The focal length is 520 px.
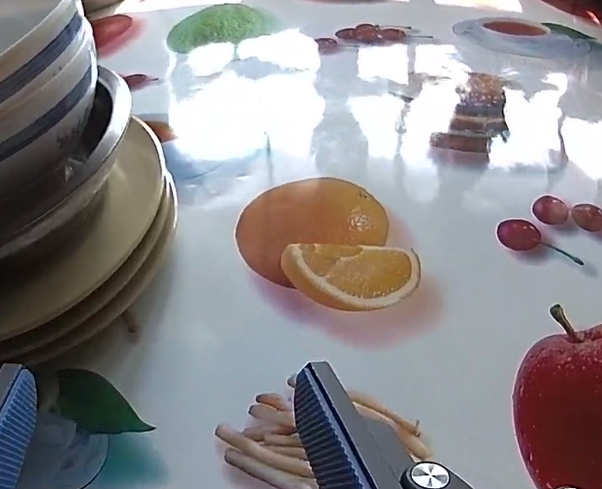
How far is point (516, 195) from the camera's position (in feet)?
0.762

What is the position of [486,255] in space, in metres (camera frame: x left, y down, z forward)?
(-0.078, 0.005, 0.210)

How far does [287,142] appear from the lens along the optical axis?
10.50 inches

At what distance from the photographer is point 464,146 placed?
25.8 centimetres

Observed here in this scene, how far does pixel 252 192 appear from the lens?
0.791ft

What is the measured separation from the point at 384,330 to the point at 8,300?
137 mm

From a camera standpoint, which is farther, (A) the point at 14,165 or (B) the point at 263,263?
(B) the point at 263,263

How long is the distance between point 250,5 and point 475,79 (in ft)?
0.667

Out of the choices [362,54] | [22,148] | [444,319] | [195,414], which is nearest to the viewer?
[22,148]

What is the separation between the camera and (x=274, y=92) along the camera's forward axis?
300 millimetres

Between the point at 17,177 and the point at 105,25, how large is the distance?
1.026ft

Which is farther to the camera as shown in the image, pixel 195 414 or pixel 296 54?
pixel 296 54

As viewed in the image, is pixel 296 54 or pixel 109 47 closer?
pixel 296 54

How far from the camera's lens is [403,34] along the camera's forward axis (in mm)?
349

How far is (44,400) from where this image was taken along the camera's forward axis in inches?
6.68

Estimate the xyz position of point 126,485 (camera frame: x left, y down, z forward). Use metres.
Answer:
(0.052, 0.079, 0.149)

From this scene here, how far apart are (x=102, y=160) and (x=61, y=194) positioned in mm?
19

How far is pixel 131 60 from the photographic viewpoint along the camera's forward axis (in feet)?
1.138

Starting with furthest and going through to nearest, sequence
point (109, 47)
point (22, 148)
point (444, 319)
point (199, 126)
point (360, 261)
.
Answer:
1. point (109, 47)
2. point (199, 126)
3. point (360, 261)
4. point (444, 319)
5. point (22, 148)

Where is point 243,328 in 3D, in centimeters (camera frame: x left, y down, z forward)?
(2.1, 3.1, 19.1)

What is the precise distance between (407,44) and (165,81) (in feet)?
0.548

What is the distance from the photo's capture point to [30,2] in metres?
0.173

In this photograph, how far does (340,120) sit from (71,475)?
8.51 inches
